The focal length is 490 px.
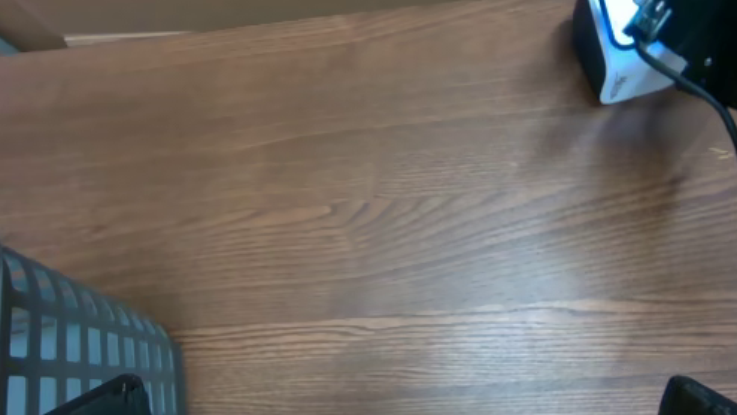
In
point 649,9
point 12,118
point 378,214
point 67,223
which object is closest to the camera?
point 649,9

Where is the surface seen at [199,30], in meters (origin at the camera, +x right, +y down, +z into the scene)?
(-0.233, -0.244, 0.696)

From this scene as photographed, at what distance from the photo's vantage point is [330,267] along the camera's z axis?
506mm

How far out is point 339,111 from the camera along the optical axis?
572 millimetres

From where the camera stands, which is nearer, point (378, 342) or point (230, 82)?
point (378, 342)

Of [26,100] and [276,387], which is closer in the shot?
[276,387]

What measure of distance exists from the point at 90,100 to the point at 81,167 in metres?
0.09

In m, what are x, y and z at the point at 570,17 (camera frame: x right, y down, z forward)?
(0.241, -0.226, 0.572)

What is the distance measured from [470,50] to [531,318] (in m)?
0.32

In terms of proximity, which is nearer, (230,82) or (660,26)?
(660,26)

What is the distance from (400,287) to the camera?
0.49 metres

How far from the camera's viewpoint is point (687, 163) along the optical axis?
488mm

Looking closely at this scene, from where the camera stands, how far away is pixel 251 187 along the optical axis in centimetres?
55.4

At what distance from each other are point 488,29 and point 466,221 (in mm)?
246

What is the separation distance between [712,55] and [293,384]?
1.479 feet

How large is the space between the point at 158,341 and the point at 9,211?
30.3cm

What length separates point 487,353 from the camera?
0.45m

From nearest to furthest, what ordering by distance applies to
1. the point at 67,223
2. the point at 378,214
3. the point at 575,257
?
the point at 575,257 < the point at 378,214 < the point at 67,223

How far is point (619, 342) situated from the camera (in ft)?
1.44

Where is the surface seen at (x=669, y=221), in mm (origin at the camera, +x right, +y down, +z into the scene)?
(304, 14, 470)

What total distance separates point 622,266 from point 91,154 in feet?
2.00

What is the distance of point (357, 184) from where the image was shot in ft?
1.76

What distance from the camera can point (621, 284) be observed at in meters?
0.46
